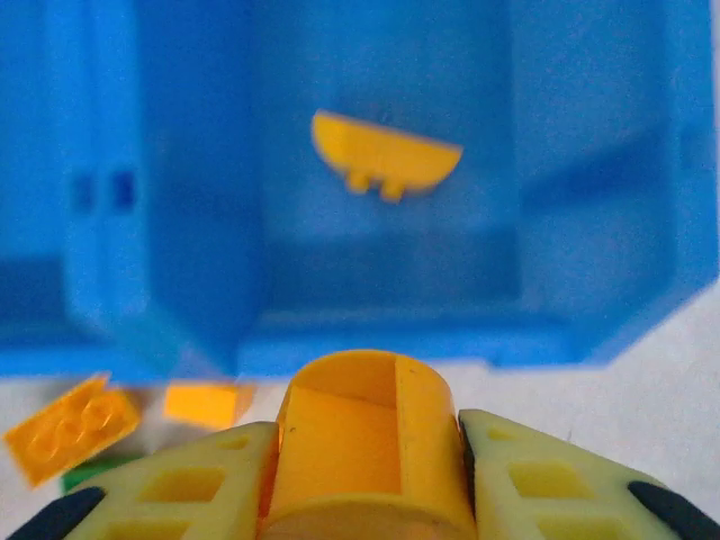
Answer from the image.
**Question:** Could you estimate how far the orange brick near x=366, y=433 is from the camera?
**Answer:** ~3.2in.

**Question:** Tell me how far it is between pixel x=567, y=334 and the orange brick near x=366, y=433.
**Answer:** ~4.4in.

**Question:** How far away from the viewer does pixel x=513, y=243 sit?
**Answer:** ~8.3in.

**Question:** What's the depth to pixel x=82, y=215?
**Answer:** ~4.4in.

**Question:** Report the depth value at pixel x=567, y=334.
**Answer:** ~6.3in.

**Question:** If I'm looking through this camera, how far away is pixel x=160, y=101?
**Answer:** ~4.9in.

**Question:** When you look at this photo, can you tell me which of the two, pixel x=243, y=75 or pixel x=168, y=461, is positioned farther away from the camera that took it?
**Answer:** Pixel x=243, y=75.

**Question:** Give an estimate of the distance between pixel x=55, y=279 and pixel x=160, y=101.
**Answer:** ~5.9in.

